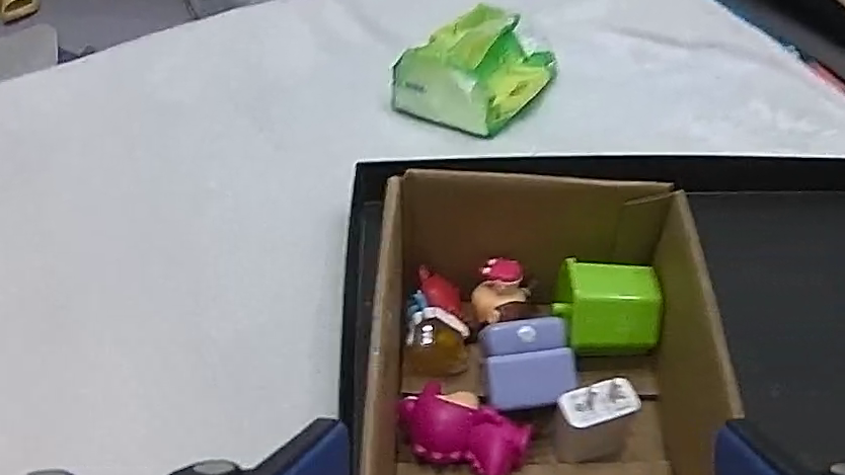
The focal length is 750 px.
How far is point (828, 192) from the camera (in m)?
0.561
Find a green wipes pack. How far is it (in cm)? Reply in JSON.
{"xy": [474, 69], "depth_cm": 57.0}
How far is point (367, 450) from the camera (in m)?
0.273
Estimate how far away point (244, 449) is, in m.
0.368
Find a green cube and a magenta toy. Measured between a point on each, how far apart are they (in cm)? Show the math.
Green cube: pixel (611, 305), depth ≈ 39.1 cm
Magenta toy: pixel (464, 428), depth ≈ 35.3 cm
Difference in the image plane ≈ 9.3 cm
Depth difference = 39.1 - 35.3 = 3.8 cm
Total distance = sqrt(difference in the image plane^2 + depth difference^2) = sqrt(9.3^2 + 3.8^2) = 10.0 cm
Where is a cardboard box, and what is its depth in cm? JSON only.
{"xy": [705, 327], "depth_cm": 34.4}
